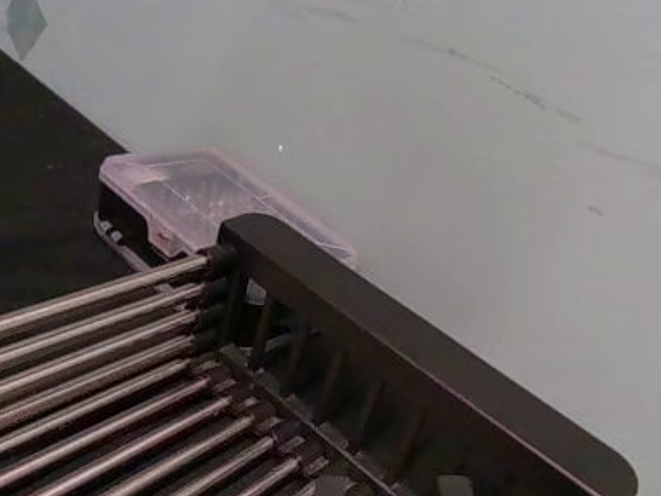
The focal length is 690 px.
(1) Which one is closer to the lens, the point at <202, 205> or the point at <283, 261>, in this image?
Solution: The point at <283, 261>
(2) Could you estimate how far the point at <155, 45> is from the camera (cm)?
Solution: Approximately 54.7cm
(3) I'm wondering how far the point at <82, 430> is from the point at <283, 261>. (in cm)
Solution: Approximately 12.1cm
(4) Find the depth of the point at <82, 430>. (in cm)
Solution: Approximately 31.3cm
